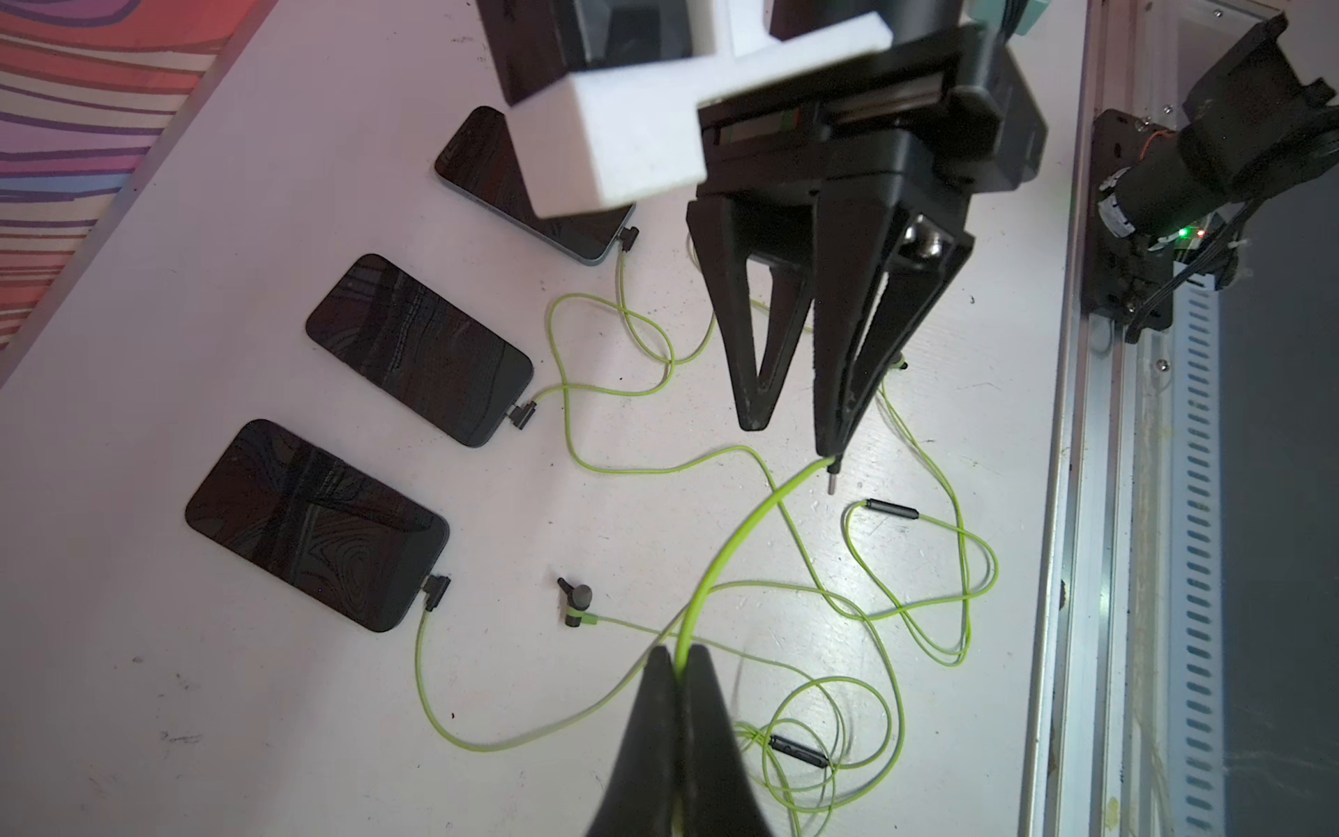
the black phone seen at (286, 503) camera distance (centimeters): 29.3
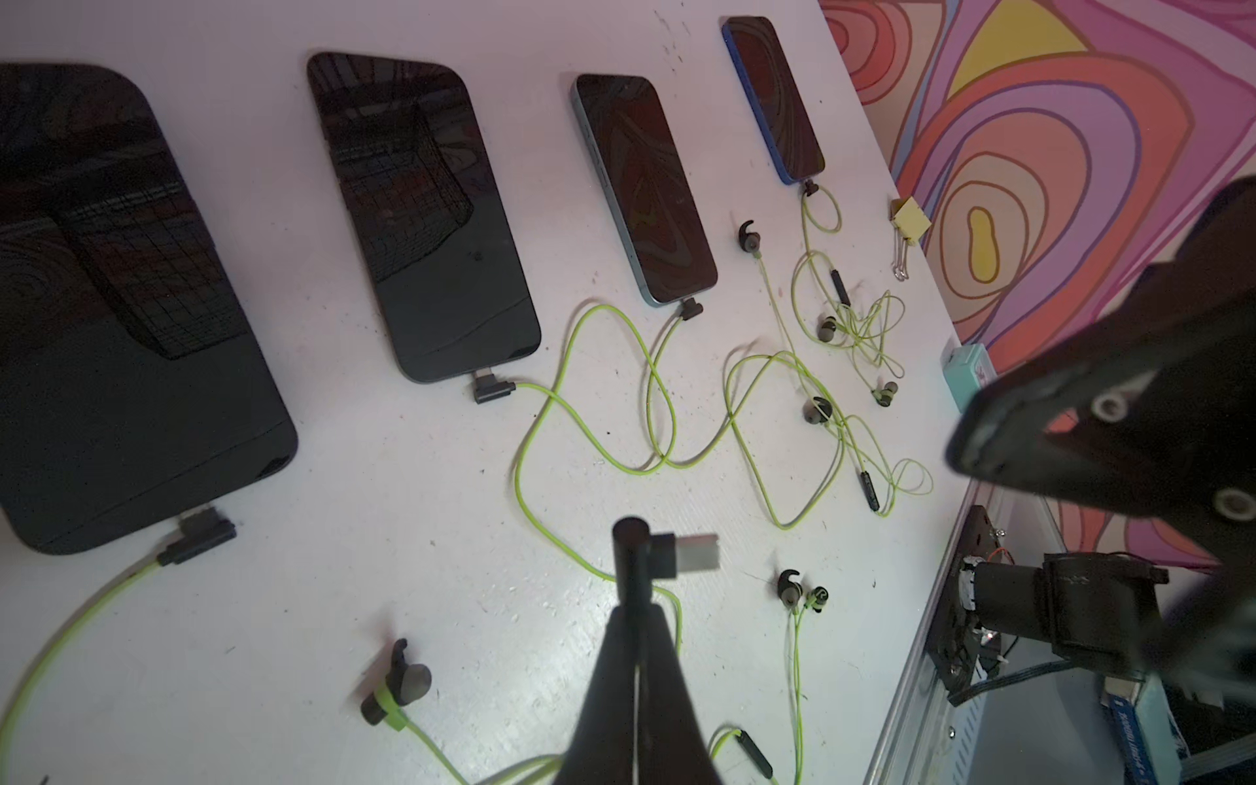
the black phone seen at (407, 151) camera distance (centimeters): 21.4
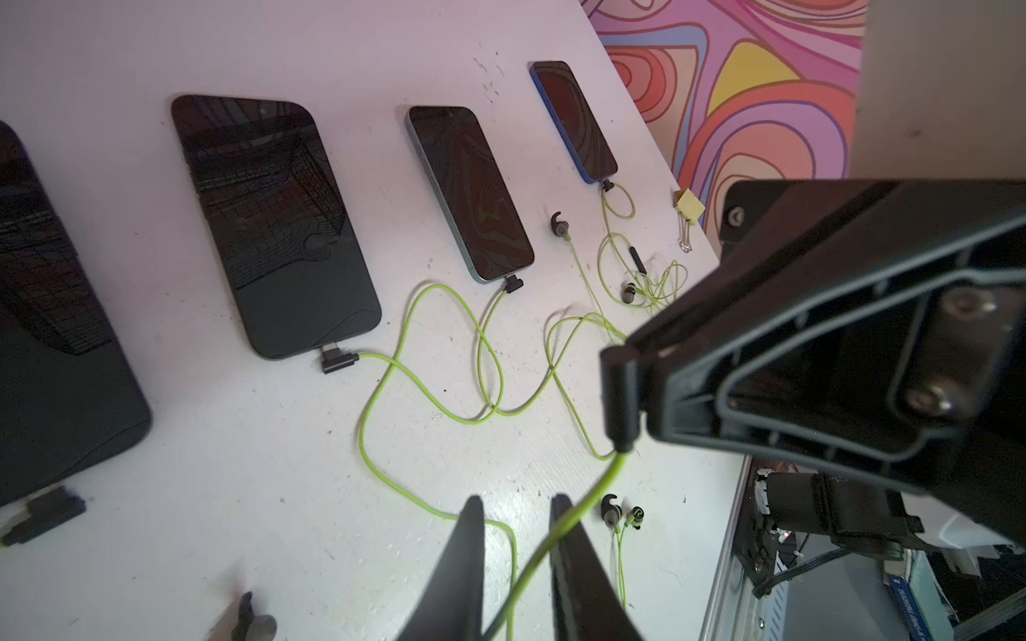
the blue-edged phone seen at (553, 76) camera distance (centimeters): 43.5
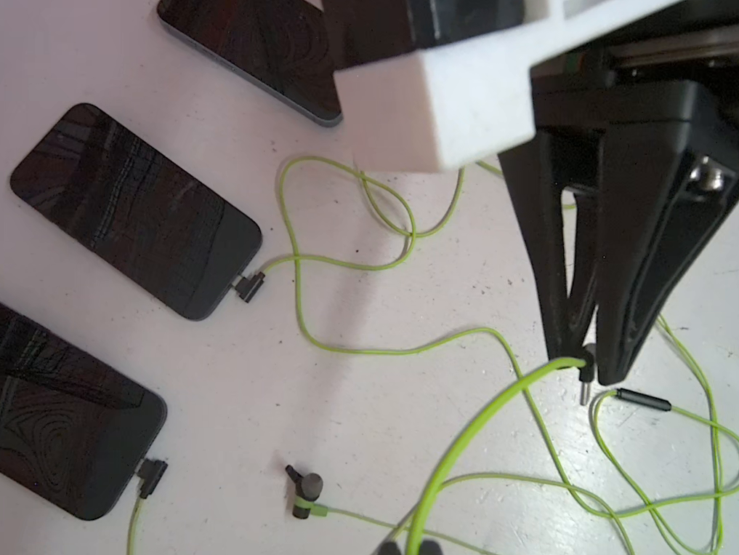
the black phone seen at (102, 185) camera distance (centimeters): 30.9
